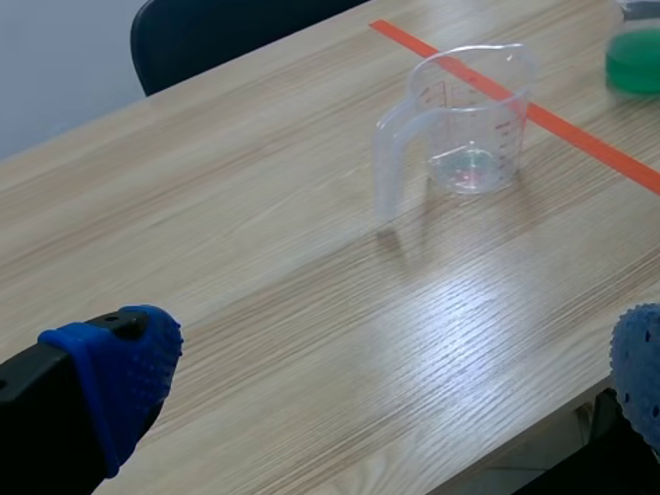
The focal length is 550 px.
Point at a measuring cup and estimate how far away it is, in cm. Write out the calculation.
Location: (470, 130)
Endpoints: (375, 135), (523, 130)
Size in the image = √((523 − 375)² + (135 − 130)²) = 148 px
Real size ≈ 11.0 cm
Distance from the camera = focal length × real size / size in the image = 550 × 11.0 / 148 = 40.9 cm
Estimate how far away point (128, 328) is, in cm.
9.6
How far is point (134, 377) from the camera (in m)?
0.096
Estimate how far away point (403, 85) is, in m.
0.566
